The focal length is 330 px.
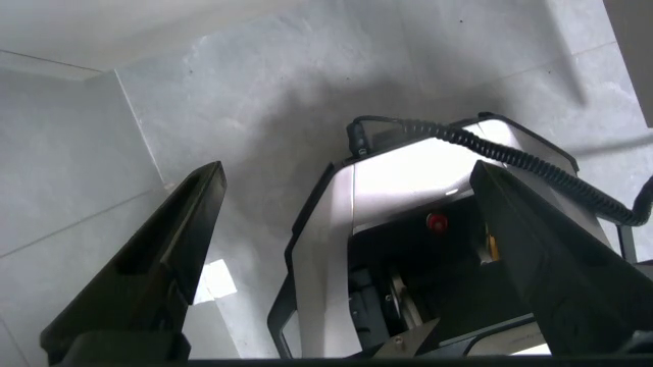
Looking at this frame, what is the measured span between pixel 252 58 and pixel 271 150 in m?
0.178

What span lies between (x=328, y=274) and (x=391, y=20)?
1.581 feet

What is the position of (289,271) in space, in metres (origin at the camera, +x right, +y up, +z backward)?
(-0.058, -0.129, -0.515)

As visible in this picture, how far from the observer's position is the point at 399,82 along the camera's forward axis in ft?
2.174

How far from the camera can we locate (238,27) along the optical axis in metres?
0.619

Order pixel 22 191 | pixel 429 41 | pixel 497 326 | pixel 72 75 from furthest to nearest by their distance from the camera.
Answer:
1. pixel 429 41
2. pixel 72 75
3. pixel 22 191
4. pixel 497 326

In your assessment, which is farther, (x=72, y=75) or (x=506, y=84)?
(x=506, y=84)

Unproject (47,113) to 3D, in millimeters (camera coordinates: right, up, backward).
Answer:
(-376, 99, -447)

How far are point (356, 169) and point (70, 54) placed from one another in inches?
15.16

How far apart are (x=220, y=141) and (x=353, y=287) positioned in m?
0.384

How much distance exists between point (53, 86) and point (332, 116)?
445 mm

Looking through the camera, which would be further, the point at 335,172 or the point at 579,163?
the point at 579,163

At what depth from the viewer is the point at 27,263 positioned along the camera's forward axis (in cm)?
36.6

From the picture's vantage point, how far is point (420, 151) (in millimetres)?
447

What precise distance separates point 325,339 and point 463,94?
20.84 inches

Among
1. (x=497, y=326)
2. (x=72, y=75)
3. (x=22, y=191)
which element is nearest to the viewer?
(x=497, y=326)

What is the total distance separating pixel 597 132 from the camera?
0.700 m

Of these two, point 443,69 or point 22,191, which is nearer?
point 22,191

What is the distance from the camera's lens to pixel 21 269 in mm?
359

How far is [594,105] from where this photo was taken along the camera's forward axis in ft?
2.256

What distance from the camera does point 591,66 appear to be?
2.199 ft

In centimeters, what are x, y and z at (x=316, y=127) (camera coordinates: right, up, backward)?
(-2.0, 11.9, -67.5)

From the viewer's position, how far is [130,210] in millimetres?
567
